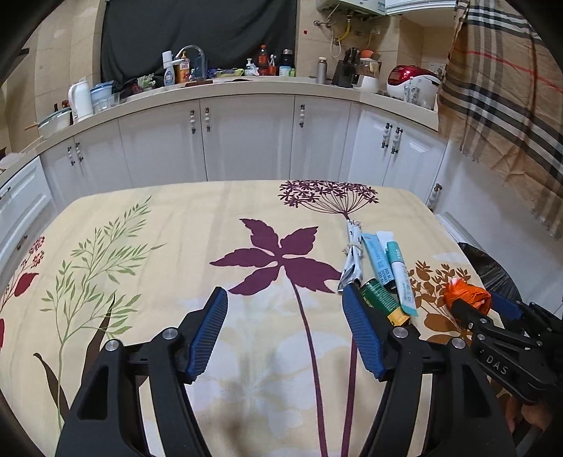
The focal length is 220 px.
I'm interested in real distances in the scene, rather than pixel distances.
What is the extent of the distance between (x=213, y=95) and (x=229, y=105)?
3.55 inches

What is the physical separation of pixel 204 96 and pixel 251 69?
0.67 metres

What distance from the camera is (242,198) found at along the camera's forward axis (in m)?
0.31

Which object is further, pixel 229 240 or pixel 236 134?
pixel 236 134

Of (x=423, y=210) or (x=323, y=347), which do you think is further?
(x=423, y=210)

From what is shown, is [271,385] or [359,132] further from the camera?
[359,132]

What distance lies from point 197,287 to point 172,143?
94.8 centimetres

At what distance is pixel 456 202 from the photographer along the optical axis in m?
0.51

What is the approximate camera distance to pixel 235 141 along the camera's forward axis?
94.6 cm

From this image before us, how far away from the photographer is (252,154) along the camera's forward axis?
39.67 inches

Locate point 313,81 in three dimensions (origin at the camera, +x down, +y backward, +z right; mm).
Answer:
(-1063, -1197, 199)

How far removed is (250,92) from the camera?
30.92 inches

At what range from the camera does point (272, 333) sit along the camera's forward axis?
0.16m

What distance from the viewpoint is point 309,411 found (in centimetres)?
11.4

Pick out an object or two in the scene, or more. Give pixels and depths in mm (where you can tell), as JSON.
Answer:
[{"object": "checked cloth", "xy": [510, 105]}, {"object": "cluttered kitchen counter", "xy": [246, 86], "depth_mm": 758}, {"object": "orange wrapper", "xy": [464, 297], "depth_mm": 152}, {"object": "tabletop run white cabinets", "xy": [246, 140], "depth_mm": 954}, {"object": "green tube", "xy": [381, 302], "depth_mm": 165}]

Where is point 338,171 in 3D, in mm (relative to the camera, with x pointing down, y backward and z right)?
(-371, -1171, 307)

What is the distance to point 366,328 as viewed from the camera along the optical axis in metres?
0.08

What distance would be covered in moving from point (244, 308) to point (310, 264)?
0.273ft
